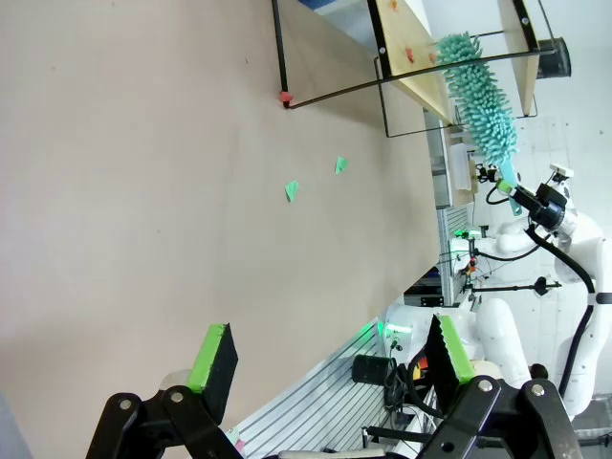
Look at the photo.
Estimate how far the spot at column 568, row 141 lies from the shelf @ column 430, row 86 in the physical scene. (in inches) approx. 120.0 in
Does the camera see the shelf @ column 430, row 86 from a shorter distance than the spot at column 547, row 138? yes
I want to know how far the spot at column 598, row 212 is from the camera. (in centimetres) approx. 240.5 cm
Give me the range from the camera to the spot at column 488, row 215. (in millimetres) approx. 3018 mm
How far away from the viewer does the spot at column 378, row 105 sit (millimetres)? approx. 759 mm
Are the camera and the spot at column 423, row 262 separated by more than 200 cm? no
